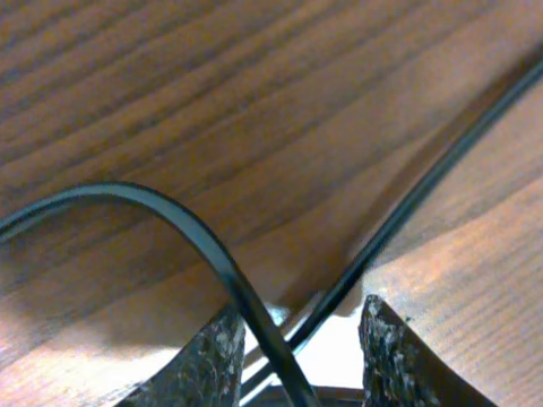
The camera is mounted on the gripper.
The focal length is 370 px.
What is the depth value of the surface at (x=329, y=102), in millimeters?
89 millimeters
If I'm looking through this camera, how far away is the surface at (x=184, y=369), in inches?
2.5 inches
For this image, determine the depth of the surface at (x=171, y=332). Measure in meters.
0.098 meters
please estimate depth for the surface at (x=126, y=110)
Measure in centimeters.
8.4 centimeters
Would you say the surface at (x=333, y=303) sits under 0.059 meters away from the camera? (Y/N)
N
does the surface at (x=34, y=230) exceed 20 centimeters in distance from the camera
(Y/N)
N
